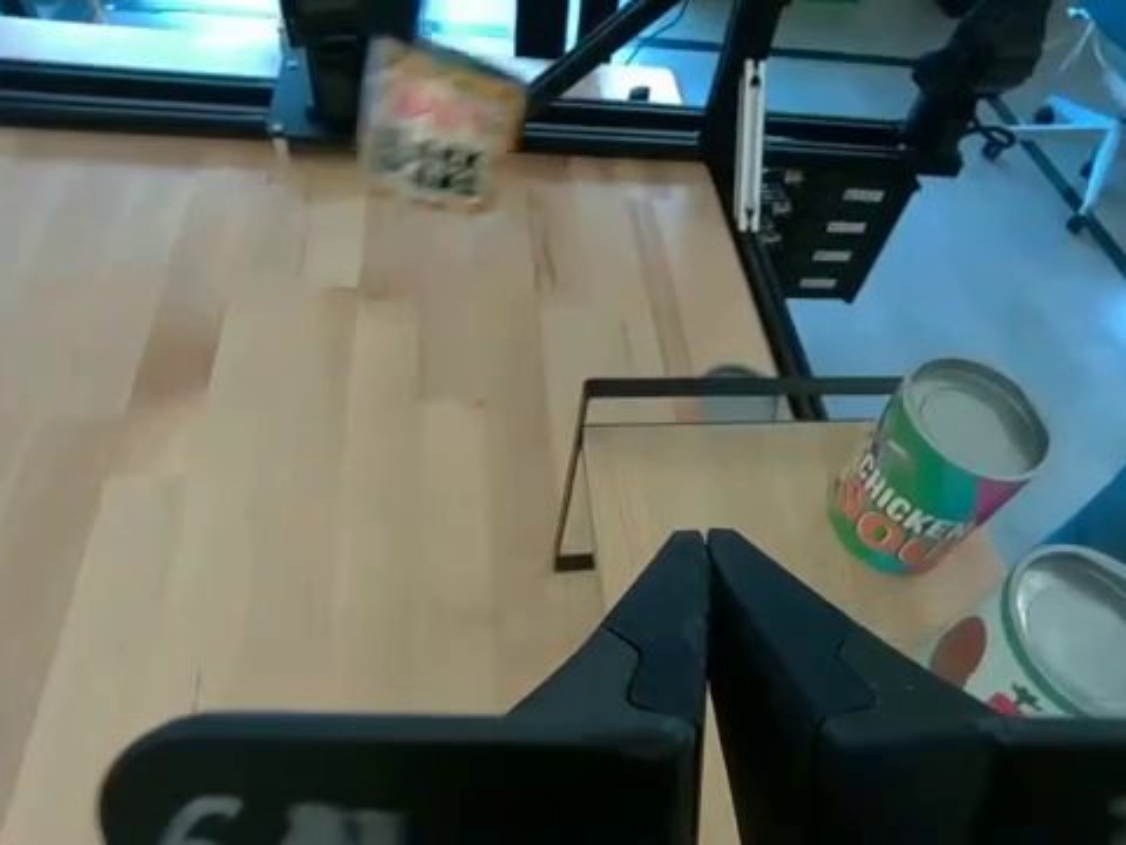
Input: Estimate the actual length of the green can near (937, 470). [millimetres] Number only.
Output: 100
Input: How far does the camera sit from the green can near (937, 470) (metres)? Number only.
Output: 0.294
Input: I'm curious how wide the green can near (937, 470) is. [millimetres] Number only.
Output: 56
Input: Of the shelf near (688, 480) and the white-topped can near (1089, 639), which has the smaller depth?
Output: white-topped can
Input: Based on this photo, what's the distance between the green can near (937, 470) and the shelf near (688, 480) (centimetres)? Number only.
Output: 11.4
